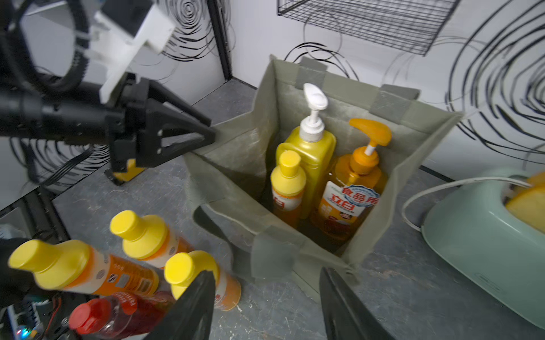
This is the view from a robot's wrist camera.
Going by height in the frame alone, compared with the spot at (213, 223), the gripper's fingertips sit lower.
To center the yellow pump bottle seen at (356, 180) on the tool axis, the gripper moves 0.13 m to the right and 0.05 m down.
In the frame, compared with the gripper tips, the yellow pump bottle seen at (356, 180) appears higher.
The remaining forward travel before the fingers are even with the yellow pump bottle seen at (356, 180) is 0.19 m.
